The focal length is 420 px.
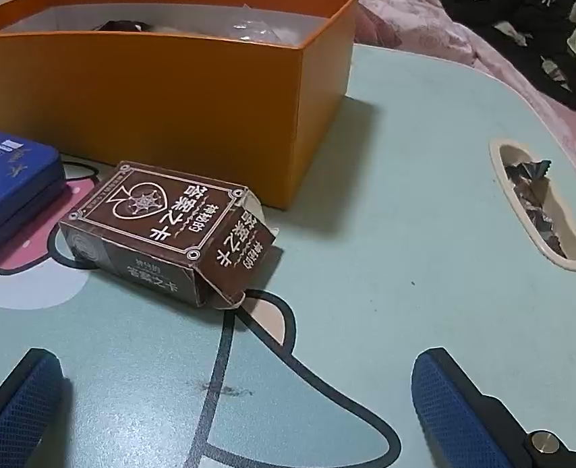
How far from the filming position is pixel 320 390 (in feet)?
0.379

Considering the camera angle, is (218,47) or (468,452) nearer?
(468,452)

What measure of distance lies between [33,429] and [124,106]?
12.5 cm

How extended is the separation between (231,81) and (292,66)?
23mm

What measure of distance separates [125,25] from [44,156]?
132 millimetres

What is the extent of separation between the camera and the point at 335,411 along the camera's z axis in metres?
0.111

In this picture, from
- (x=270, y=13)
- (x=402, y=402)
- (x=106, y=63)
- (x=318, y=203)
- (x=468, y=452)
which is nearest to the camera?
(x=468, y=452)

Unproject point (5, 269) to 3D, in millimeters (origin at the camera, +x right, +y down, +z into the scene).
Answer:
(-108, 14, 132)

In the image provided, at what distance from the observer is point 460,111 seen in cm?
25.3

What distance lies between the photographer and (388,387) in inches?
4.65

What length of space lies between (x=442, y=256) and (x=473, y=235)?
2.3 centimetres

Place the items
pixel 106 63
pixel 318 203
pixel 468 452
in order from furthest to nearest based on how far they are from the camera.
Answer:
pixel 318 203
pixel 106 63
pixel 468 452

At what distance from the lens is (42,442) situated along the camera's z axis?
3.60 inches

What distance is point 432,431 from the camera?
0.098 meters

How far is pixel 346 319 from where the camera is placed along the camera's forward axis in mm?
134

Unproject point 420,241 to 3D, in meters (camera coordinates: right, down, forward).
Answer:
(0.054, 0.003, 0.164)

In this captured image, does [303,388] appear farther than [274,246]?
No

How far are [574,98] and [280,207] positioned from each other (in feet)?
3.252

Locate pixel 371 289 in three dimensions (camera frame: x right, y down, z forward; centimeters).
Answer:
(3.0, 1.9, 14.4)

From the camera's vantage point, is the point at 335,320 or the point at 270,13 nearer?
the point at 335,320

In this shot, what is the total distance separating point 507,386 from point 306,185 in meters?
0.116

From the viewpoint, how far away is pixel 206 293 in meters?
0.126

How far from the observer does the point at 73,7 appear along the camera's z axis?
26.1 centimetres
